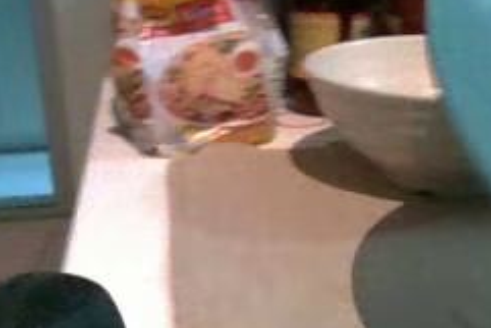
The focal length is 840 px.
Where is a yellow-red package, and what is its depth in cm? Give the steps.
Pixel: (198, 66)
Opposite edges: (118, 23), (280, 34)
Apparent size = √((280 − 118)² + (34 − 23)²) = 162 px
Actual size ≈ 9.9 cm
Depth = focal length × actual size ÷ apparent size = 840 × 9.9 ÷ 162 = 51.3 cm
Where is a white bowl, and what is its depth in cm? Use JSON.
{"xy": [379, 119], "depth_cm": 38.7}
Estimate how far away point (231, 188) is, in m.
0.439
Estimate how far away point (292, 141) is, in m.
0.511
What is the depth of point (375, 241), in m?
0.369
